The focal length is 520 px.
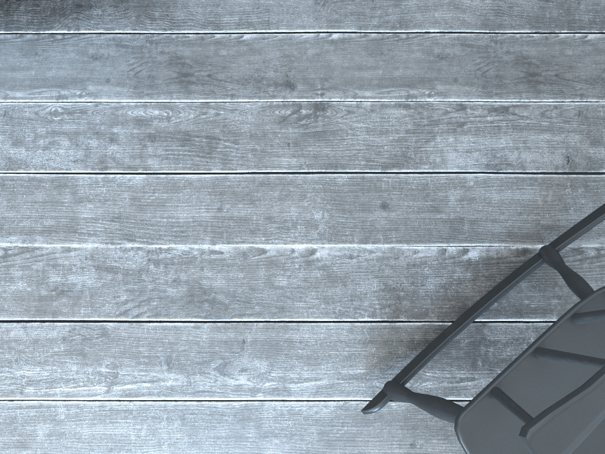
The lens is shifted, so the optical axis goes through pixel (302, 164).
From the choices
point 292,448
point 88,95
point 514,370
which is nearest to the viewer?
point 514,370

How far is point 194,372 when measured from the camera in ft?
3.88

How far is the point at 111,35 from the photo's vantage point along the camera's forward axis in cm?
128

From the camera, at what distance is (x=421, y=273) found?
1209 millimetres

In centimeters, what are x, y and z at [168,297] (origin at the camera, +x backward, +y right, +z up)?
(-120, -31, -31)

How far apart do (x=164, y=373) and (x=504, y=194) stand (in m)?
0.89

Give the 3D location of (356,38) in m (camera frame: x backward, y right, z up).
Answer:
(-1.27, 0.13, 0.31)

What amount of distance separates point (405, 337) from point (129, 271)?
655 mm

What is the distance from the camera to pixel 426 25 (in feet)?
4.20

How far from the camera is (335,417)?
1.17m

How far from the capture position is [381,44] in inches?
50.1

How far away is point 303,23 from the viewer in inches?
50.4

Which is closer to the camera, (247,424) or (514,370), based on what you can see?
(514,370)

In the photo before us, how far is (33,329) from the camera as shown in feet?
3.92

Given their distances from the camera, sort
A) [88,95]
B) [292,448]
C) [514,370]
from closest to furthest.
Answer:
1. [514,370]
2. [292,448]
3. [88,95]

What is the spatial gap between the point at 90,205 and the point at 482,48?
3.34 ft

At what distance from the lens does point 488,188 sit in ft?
4.05

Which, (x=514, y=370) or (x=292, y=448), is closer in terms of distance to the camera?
(x=514, y=370)

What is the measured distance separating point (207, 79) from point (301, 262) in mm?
495

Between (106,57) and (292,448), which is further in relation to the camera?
(106,57)

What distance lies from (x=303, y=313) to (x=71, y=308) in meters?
0.54

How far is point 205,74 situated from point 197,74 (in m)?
0.02

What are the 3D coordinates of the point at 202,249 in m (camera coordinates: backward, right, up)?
(-1.22, -0.23, -0.20)
